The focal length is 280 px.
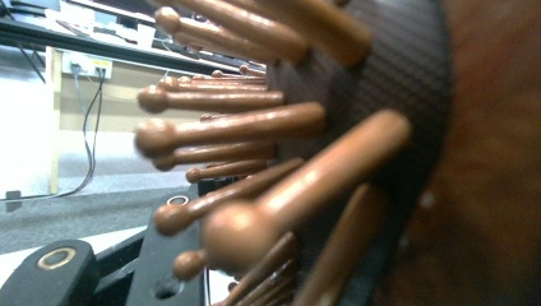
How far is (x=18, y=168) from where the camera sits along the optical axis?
139.4 centimetres

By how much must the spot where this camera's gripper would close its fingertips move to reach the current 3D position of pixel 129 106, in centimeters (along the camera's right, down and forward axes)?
(-68.1, -23.1, 120.0)

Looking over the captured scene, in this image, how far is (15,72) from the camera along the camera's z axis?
248.3 cm

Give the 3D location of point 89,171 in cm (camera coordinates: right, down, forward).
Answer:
(-90.0, 9.1, 137.2)

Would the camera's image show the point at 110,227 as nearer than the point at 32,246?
No

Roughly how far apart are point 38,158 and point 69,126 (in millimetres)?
505

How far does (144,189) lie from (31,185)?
500 millimetres

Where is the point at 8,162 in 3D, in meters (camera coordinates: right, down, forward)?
(-1.352, 0.048, 1.418)

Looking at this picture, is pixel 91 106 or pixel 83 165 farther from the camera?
pixel 83 165

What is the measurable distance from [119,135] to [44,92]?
1.50 meters

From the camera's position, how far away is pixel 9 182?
1.29m

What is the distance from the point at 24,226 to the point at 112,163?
45.6cm

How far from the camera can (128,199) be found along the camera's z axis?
4.659 feet

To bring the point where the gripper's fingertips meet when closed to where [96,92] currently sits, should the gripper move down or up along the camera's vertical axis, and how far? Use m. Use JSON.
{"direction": "up", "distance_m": 0.273}

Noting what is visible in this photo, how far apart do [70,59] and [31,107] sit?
1312 mm

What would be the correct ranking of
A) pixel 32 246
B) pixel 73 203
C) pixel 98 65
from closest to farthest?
pixel 32 246, pixel 98 65, pixel 73 203

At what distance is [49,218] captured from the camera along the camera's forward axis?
115.8 centimetres

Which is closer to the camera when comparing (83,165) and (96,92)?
(96,92)

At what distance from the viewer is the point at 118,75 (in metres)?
1.23

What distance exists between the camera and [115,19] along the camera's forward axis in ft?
4.51

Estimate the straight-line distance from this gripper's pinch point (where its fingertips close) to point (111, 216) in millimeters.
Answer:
1418

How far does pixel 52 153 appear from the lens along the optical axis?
1.26 meters

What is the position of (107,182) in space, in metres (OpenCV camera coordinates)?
(-0.876, 0.160, 1.483)

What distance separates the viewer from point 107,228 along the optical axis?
3.976 ft

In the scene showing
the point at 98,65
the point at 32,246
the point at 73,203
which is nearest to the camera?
the point at 32,246

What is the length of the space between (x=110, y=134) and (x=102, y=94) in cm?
22.1
